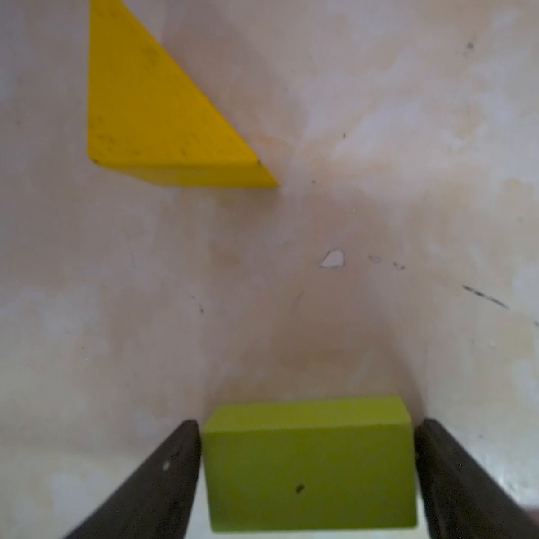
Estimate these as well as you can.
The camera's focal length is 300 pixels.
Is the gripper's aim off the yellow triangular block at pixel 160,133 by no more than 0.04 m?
no
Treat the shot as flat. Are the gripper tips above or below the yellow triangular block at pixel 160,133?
below
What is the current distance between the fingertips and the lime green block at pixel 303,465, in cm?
1
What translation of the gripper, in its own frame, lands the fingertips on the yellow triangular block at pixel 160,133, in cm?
3 to the left, then 8 up, then 1 forward
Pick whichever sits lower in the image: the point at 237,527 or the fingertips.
the point at 237,527
